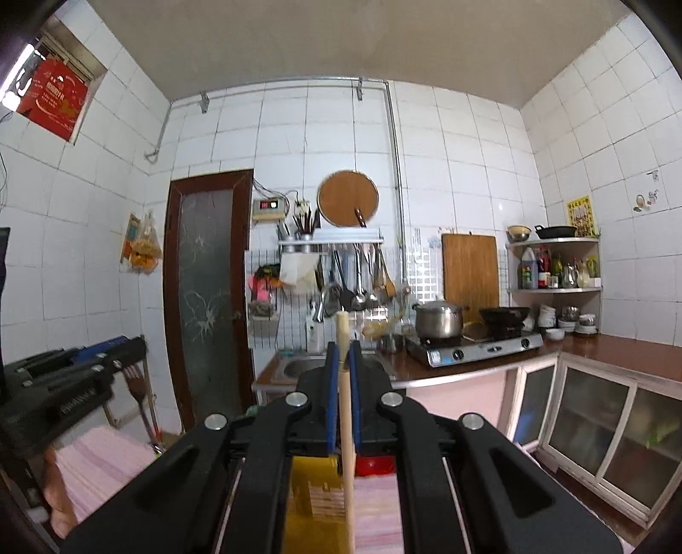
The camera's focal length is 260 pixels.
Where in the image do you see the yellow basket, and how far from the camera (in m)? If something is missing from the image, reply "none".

(311, 490), 0.27 m

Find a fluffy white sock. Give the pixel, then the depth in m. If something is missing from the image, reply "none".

none

